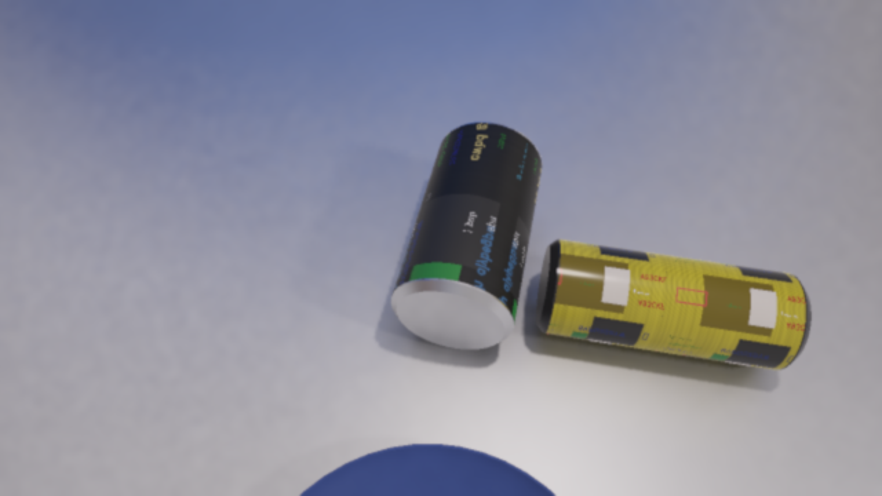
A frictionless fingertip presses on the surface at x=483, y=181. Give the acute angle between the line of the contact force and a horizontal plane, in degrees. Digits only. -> 88
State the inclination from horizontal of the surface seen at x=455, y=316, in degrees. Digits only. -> 90
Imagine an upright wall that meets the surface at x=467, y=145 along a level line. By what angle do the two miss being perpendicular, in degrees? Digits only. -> 22
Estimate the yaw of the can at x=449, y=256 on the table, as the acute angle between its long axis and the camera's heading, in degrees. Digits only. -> 11
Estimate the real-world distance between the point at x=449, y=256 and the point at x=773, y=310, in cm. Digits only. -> 16.6
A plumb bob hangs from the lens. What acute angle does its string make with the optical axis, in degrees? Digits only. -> 35
